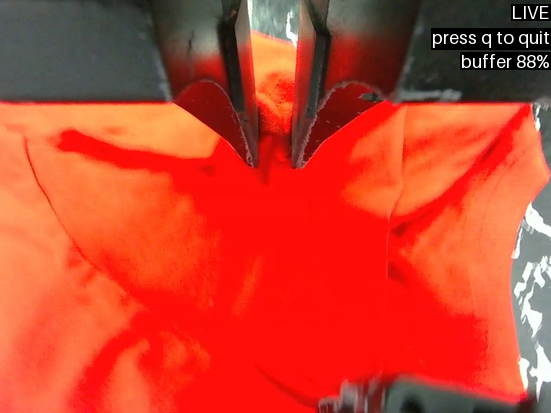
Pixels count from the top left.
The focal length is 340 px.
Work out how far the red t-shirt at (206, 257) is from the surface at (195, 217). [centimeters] approx. 1.9 cm
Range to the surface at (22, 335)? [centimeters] approx. 12.7 cm
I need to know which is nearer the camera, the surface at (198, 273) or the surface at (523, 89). the surface at (523, 89)
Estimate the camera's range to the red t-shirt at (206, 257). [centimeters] approx. 15.0 cm
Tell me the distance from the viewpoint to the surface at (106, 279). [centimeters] approx. 14.1 cm
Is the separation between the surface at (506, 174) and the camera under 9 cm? nope
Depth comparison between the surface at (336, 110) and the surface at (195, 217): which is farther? the surface at (195, 217)
